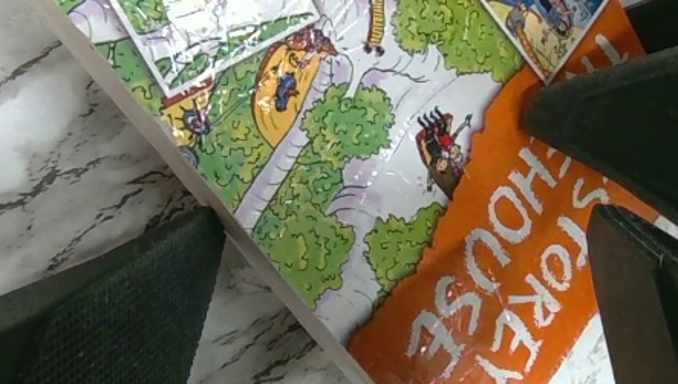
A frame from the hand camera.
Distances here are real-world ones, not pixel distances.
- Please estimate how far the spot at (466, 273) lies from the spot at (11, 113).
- 108 millimeters
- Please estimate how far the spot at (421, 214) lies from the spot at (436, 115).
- 24 millimeters
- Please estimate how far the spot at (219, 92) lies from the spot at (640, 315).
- 90 millimeters
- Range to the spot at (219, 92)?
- 137 millimeters
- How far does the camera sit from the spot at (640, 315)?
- 110 millimeters
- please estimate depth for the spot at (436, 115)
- 160 millimeters
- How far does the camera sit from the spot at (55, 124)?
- 154 millimeters
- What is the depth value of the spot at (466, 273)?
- 164 millimeters
